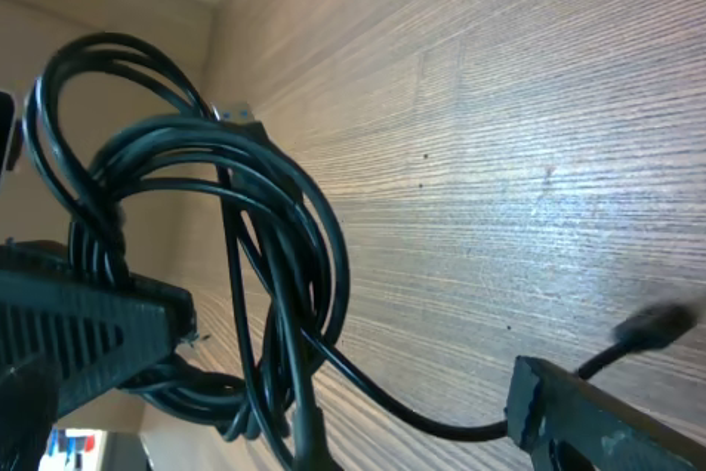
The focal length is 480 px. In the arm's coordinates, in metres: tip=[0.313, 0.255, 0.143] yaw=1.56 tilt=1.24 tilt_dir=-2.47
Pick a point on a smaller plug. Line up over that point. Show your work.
Smaller plug: pixel (654, 326)
Spot straight below the gripper: (685, 392)
Offset right in the image ≈ -0.003 m
Offset up in the image ≈ 0.022 m
Image right, in the arm's axes = (cos(yaw), sin(yaw)) = (cos(1.56), sin(1.56)) = (0.011, 1.000)
Image up, in the arm's axes = (-sin(yaw), cos(yaw)) = (-1.000, 0.011)
Move = offset right × image right + offset up × image up = -0.003 × (0.011, 1.000) + 0.022 × (-1.000, 0.011) = (-0.022, -0.003) m
New position = tip + move = (0.313, 0.255) + (-0.022, -0.003) = (0.291, 0.252) m
Distance to move = √((-0.022)² + (-0.003)²) = 0.022 m
Lined up to begin with (within 0.02 m)? 0.022 ≥ 0.02, so no
